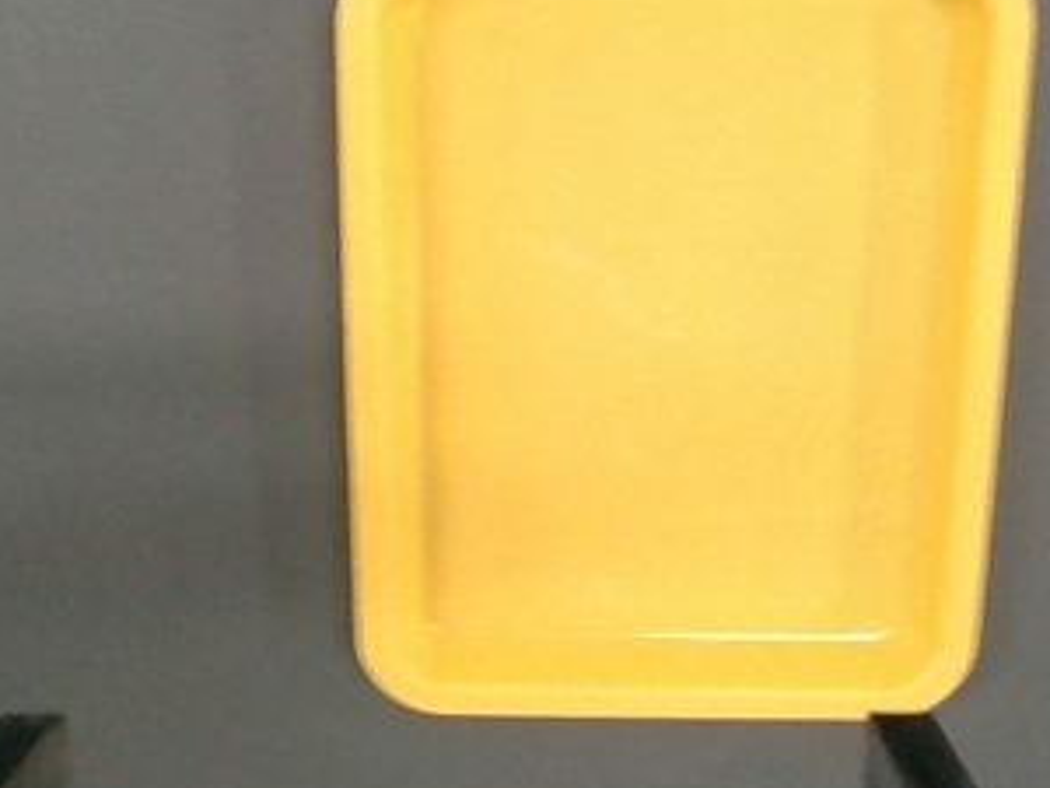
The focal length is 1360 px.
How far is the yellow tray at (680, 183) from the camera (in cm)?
54.4
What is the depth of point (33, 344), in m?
0.58
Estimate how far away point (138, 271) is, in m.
0.57
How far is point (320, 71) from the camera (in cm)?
55.0
